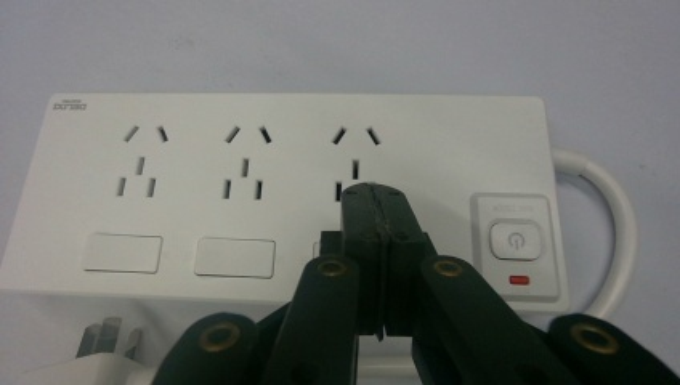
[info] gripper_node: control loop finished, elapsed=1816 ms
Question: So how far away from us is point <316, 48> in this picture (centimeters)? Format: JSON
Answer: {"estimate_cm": 18.3}

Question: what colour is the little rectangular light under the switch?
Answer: the little light is red.

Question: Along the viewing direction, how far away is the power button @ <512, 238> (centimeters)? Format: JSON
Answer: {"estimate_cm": 12.5}

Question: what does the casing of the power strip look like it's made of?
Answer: smooth, hard plastic

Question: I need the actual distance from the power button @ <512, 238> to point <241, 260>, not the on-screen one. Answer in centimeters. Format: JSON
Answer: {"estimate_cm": 9.9}

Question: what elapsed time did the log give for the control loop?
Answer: the log gave an elapsed time of 1816 ms.

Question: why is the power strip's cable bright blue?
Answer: it isn't blue, it's white

